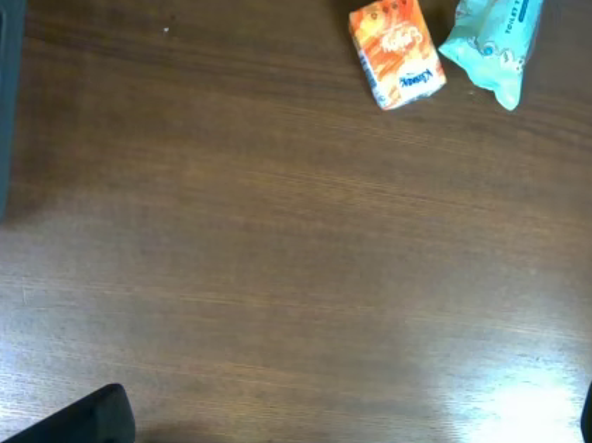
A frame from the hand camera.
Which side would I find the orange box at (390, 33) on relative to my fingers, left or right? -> Right.
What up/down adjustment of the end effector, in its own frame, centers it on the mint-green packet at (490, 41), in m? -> Up: 0.060 m.
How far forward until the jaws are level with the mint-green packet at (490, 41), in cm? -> 30.0 cm.
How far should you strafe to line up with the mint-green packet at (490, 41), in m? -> Right: 0.096 m.
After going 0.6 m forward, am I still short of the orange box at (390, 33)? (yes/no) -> No.
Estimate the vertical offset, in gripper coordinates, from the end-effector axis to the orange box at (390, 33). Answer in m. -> Up: 0.065 m.
